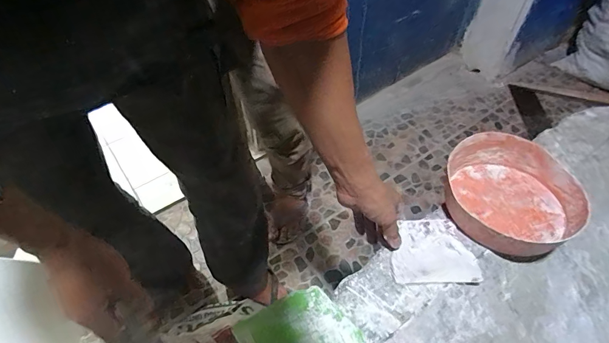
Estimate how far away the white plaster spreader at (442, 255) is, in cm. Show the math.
Opposite edges: (390, 259), (477, 259)
Real size ≈ 13.3 cm
Size in pixels = 477 − 390 = 87 px
Focal length ≈ 370 px
Distance = focal length × real size ÷ size in pixels = 370 × 13.3 ÷ 87 = 56.6 cm
